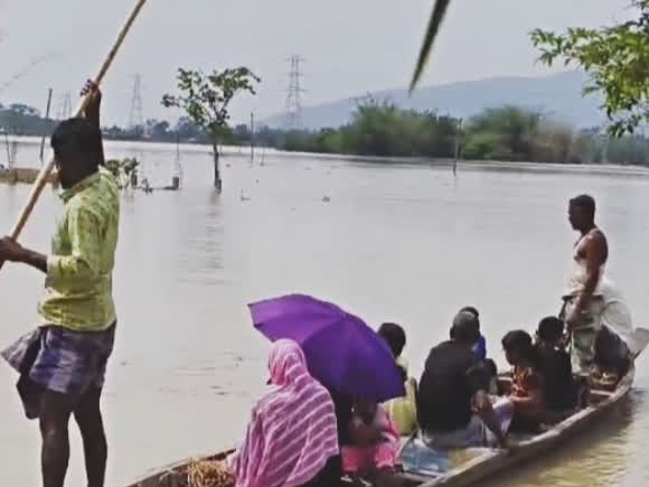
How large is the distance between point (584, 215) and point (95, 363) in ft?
17.7

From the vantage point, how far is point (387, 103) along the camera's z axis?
2.48 metres

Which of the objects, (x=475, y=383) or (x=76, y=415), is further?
(x=475, y=383)

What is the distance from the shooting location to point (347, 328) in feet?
22.6

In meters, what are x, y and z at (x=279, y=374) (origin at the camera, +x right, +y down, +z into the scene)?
(-0.20, 0.57, 6.59)

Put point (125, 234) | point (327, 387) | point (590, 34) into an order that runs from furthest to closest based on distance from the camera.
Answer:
point (125, 234) > point (590, 34) > point (327, 387)

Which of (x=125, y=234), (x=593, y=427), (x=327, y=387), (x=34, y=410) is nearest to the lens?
(x=34, y=410)

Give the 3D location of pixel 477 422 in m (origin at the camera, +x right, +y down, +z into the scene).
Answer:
(0.83, 0.98, 8.23)

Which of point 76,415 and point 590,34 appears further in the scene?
point 590,34

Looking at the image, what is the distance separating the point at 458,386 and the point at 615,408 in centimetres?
269

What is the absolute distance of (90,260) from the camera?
517 centimetres

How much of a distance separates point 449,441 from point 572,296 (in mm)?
2681

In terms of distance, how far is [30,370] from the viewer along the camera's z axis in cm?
530

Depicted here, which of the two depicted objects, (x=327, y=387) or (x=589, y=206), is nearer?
(x=327, y=387)

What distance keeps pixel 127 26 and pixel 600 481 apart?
4541mm

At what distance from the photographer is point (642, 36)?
37.5 ft

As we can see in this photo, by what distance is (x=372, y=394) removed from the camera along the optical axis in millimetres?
6911

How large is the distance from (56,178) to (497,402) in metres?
4.00

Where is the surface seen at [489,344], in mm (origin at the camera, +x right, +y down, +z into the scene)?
(1655, 1012, 15202)

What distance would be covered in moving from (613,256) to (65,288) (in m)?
23.5

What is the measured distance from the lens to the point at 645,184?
76804mm

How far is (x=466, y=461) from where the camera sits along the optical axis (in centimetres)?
798

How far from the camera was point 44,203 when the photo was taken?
3577cm
